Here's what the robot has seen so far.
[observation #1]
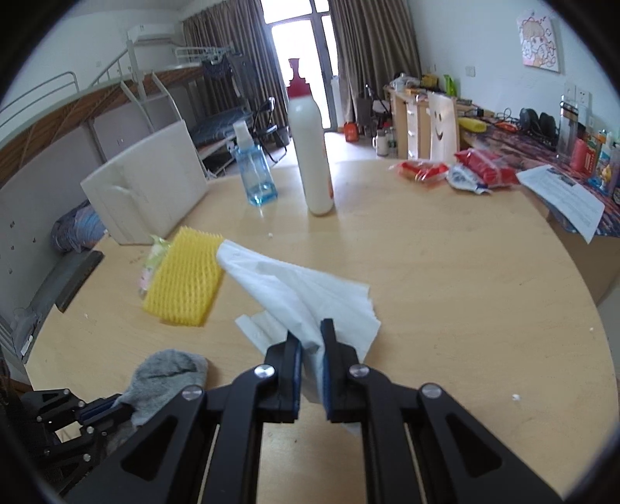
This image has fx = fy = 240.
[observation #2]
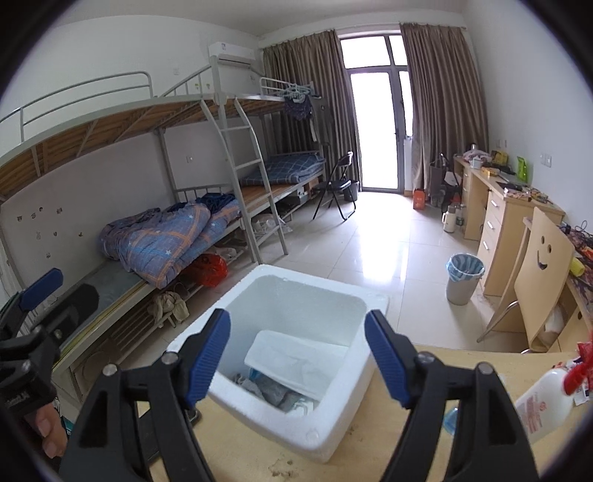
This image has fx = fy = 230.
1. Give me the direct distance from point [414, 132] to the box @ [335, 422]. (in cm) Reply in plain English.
That's roughly 341.0 cm.
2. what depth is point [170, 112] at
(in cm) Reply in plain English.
Its depth is about 138.6 cm.
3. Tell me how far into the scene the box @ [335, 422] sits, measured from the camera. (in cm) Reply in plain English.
About 12.4 cm.
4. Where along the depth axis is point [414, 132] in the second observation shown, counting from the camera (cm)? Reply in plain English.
The depth is 253.8 cm.
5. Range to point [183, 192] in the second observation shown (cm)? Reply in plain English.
That's 222.0 cm.
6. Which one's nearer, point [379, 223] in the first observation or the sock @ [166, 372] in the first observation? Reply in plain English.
That's the sock @ [166, 372] in the first observation.
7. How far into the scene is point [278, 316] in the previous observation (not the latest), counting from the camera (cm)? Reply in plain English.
The depth is 10.6 cm.
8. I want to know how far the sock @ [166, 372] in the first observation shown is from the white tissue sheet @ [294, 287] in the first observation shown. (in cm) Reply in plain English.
Around 13.8 cm, point to point.
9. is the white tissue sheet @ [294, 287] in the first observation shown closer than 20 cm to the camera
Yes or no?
yes
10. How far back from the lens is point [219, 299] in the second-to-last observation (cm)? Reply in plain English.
It's 22.5 cm away.
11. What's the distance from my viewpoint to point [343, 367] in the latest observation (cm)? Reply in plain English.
Roughly 16.3 cm.
